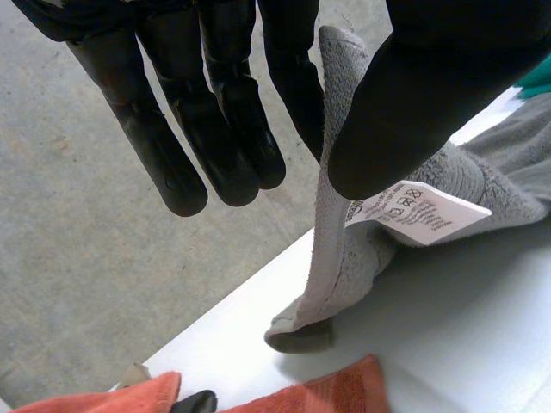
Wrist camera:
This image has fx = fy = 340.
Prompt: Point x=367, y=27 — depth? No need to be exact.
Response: Roughly 79 cm.

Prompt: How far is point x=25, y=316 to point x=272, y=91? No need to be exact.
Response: Around 62 cm.

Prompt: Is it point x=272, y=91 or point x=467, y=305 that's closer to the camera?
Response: It's point x=467, y=305.

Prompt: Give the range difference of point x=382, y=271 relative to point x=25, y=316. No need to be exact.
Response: My estimate is -17 cm.

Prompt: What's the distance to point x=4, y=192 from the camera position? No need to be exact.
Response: Estimated at 57 cm.

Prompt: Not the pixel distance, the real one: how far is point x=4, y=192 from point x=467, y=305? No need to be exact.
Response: It's about 69 cm.

